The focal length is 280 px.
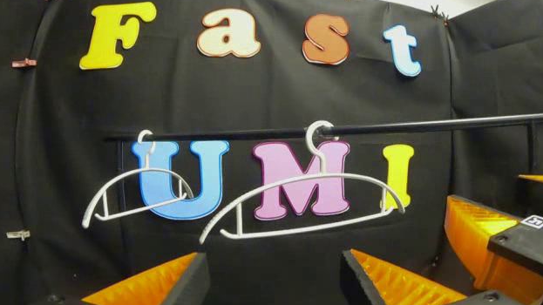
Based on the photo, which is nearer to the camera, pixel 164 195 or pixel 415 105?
pixel 164 195

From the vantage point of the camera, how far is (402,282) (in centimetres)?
10.4

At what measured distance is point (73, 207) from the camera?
0.830 m

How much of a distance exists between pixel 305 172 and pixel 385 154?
328 millimetres

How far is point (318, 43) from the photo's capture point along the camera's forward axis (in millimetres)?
1011

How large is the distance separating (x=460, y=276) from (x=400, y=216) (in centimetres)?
45.9

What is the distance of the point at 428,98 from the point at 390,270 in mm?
1190

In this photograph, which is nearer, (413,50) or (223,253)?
(223,253)

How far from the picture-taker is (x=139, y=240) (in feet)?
2.874

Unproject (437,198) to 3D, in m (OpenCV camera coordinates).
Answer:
(0.718, 0.245, 1.054)

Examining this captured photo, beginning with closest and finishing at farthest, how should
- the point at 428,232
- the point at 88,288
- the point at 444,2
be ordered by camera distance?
1. the point at 88,288
2. the point at 428,232
3. the point at 444,2

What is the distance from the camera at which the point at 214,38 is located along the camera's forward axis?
0.942 m

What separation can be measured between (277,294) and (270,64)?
992 millimetres

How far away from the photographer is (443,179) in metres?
1.057

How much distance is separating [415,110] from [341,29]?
50.0 centimetres

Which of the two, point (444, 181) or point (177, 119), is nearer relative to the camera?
point (177, 119)

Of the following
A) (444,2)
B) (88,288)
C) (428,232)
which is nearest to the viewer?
(88,288)

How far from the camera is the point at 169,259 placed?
35.15 inches

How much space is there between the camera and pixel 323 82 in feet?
3.317

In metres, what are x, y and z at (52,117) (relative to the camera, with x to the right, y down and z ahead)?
(-0.827, -0.124, 0.809)

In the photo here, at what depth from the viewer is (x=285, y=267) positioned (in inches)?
37.37

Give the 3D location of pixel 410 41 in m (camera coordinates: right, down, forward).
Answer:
(0.629, -0.553, 1.050)

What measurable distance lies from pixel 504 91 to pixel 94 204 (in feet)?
4.526
